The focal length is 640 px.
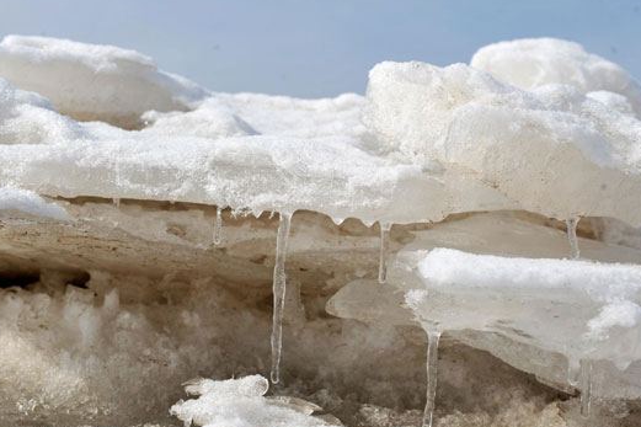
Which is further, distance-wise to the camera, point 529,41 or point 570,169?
point 529,41

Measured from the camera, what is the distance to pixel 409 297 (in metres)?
2.22

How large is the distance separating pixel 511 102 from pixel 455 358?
3.70 ft

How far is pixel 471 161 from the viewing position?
245 centimetres

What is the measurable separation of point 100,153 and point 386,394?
1561 millimetres

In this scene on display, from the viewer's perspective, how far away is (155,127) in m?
3.91

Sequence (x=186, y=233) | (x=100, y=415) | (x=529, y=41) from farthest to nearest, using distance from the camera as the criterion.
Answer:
(x=529, y=41) > (x=186, y=233) > (x=100, y=415)

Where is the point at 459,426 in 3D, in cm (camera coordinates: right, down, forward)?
(55, 84, 253)

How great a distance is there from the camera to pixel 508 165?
8.10 ft

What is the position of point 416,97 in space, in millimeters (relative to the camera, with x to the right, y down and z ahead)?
(404, -487, 2707)

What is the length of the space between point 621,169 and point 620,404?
93cm

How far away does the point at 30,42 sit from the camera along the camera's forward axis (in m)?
4.27

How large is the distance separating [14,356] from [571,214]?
7.64 feet

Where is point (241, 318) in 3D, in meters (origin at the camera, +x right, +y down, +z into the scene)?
(-0.37, 0.49, 2.99)

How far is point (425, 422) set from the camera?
2.29 metres

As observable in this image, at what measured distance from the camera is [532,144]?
2.44m

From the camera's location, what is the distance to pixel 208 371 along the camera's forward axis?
2.69 metres

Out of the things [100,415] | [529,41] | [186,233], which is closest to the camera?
[100,415]

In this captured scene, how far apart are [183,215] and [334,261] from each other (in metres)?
0.70

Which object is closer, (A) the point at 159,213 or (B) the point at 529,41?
(A) the point at 159,213

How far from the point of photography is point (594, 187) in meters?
2.52

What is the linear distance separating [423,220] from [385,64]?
74 cm
